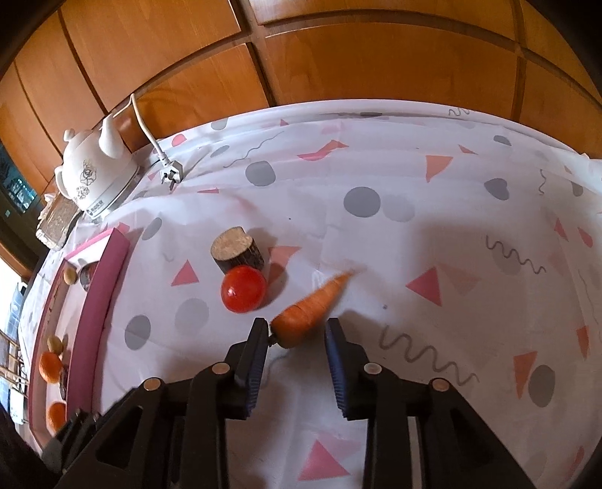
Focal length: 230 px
Question: Is the point at <204, 73> set back farther from the camera than the point at <167, 293>?
Answer: yes

Question: From the camera's point of view, is the point at <339, 424> more than 6 cm away?
Answer: yes

Question: Where along the depth axis is the point at <316, 266>, counting from the camera? Answer in a sentence.
Answer: I'd estimate 15.4 cm.

Question: Kindly provide the distance between the point at <167, 293> and the point at <204, 73>. Tell me briefly.
Answer: Somewhere around 32.9 cm.

Question: Say the depth of the point at <252, 449>. Tell me briefly.
Answer: Close to 9.6 cm.

Question: I'd like to know which is nearer the camera: the point at <282, 419> or the point at <163, 315>. Tell me briefly.
Answer: Should be the point at <282, 419>.

Question: how far apart the point at <316, 266> and the point at <282, 419>
Tell me briefly.
Answer: Roughly 9.8 cm in a straight line.

